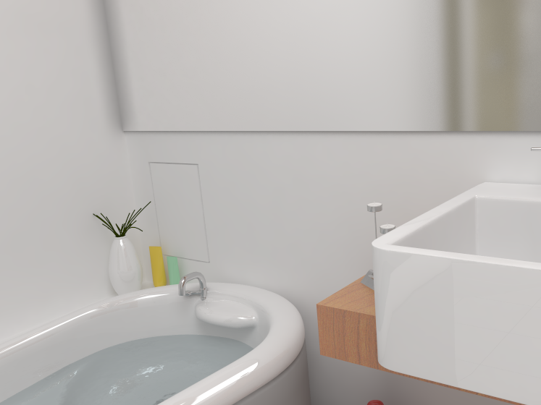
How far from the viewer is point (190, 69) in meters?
1.98

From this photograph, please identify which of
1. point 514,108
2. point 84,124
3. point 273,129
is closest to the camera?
point 514,108

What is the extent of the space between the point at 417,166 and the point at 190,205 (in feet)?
2.77

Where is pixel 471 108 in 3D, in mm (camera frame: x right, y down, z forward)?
(455, -213, 1450)

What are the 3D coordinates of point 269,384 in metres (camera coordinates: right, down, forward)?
(0.00, 0.43, 1.50)

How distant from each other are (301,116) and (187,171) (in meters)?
0.51

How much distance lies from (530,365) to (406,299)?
210mm

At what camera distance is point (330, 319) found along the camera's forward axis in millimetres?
1393

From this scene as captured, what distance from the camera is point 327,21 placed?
1.64 metres

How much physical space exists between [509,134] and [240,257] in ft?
3.09

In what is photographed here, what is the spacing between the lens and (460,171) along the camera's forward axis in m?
1.51

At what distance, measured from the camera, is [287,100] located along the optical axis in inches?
69.7

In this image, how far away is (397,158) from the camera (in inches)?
63.3

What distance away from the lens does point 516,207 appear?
130cm

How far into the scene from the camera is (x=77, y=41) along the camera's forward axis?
6.85ft

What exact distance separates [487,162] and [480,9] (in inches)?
13.2

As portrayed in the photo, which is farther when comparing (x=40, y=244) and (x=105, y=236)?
(x=105, y=236)

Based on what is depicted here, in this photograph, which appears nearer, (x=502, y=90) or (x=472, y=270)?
(x=472, y=270)

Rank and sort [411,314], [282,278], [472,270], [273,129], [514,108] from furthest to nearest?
[282,278], [273,129], [514,108], [411,314], [472,270]

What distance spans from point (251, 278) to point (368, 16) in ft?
2.90

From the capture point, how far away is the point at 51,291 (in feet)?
6.80

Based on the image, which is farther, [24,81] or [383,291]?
[24,81]

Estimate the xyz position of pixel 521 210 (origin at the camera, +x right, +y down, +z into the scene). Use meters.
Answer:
(0.51, 0.02, 1.30)
